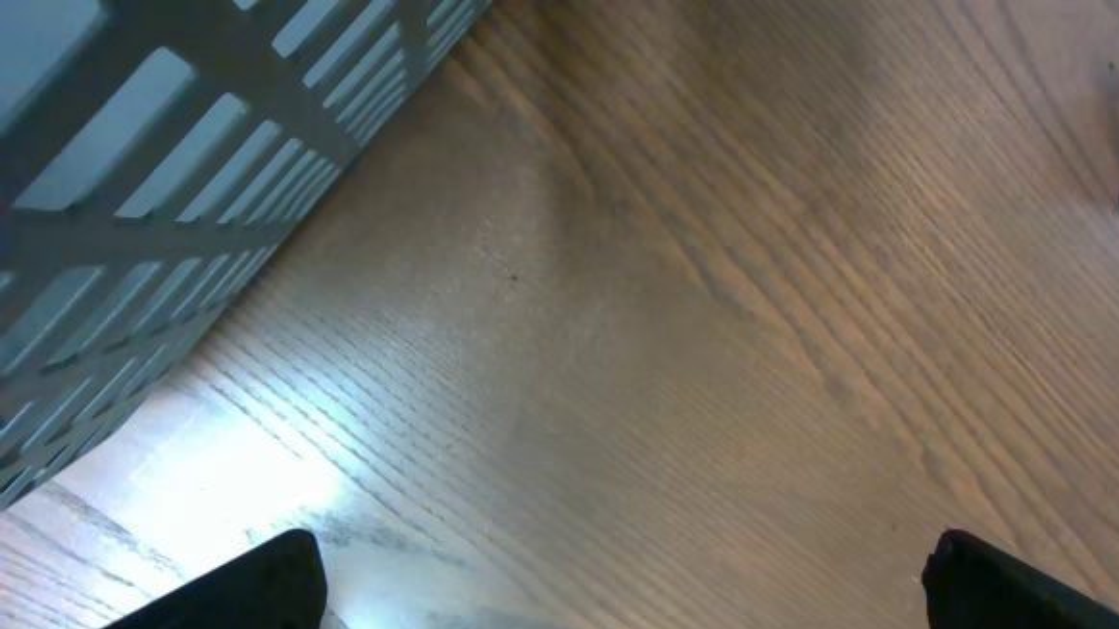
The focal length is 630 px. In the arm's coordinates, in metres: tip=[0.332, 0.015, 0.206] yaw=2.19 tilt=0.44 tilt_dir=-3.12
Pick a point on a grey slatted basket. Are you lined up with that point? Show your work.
Grey slatted basket: pixel (195, 108)
Where the gripper would land: (503, 374)
Gap right in the image ≈ -0.068 m
Gap up in the image ≈ 0.074 m
Image right, in the arm's axes = (cos(yaw), sin(yaw)) = (cos(2.19), sin(2.19)) = (-0.580, 0.814)
Image up, in the arm's axes = (-sin(yaw), cos(yaw)) = (-0.814, -0.580)
Move = gap right · image right + gap up · image up = -0.068 · (-0.580, 0.814) + 0.074 · (-0.814, -0.580) = (-0.021, -0.098) m
New position = tip + move = (0.332, 0.015) + (-0.021, -0.098) = (0.311, -0.083) m
Distance to move = √((-0.021)² + (-0.098)²) = 0.100 m
Lined up (within 0.02 m)? 0.100 ≥ 0.02, so no
